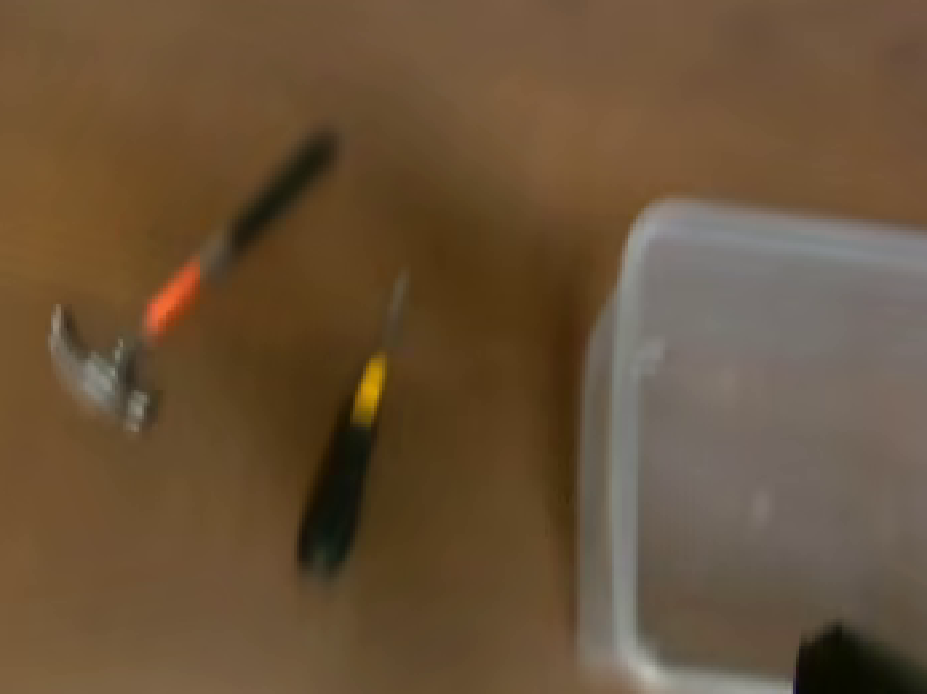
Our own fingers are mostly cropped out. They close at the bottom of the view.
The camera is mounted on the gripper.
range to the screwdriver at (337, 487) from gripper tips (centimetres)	29.5
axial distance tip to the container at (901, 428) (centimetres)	29.4
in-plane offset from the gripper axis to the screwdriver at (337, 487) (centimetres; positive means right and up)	[-1.8, -15.1]
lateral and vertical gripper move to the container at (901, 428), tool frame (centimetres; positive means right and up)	[25.7, -14.5]
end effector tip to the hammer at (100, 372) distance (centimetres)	33.6
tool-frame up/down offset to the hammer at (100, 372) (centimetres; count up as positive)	-11.2
